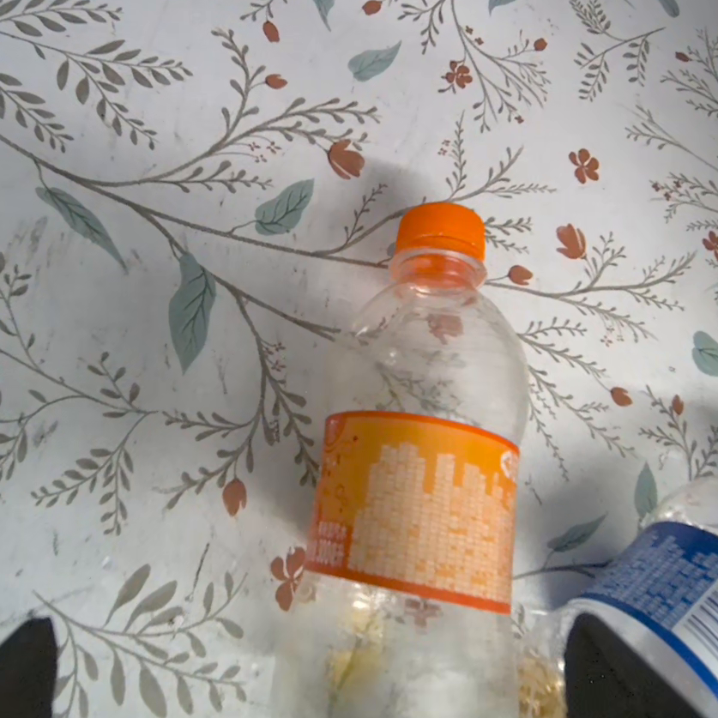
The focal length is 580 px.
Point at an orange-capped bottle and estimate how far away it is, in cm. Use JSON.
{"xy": [407, 439], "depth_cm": 15.4}
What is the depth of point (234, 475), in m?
0.19
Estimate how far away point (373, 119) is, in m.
0.25
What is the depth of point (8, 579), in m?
0.17
